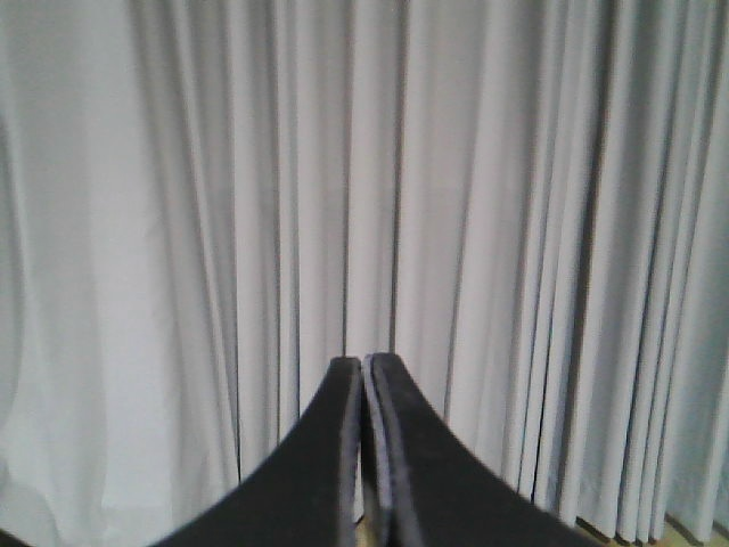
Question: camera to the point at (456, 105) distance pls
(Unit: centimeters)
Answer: 115

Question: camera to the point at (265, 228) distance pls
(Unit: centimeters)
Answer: 121

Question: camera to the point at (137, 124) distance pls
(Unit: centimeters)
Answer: 104

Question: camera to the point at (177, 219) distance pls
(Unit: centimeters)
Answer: 114

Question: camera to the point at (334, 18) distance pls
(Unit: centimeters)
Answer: 109

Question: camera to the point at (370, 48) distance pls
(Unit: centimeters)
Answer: 108

